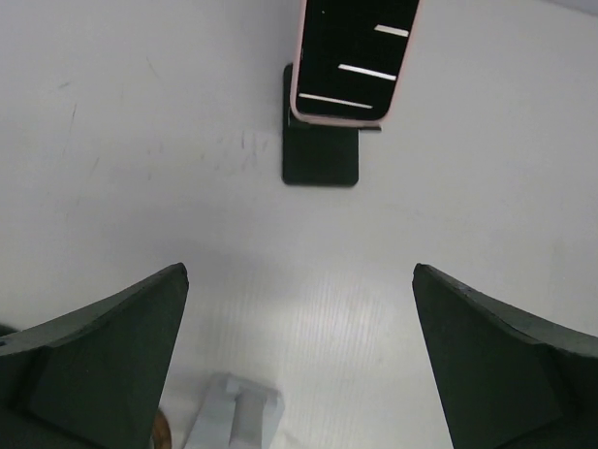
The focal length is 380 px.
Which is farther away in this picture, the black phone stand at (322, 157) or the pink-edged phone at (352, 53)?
The farther one is the black phone stand.
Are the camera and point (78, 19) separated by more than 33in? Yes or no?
No
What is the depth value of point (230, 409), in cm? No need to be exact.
Looks like 32cm.
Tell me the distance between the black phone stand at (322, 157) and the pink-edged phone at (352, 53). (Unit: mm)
About 110mm.
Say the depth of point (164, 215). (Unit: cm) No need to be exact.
It's roughly 33cm from the lens.
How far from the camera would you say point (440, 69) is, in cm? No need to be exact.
I'd estimate 38cm.
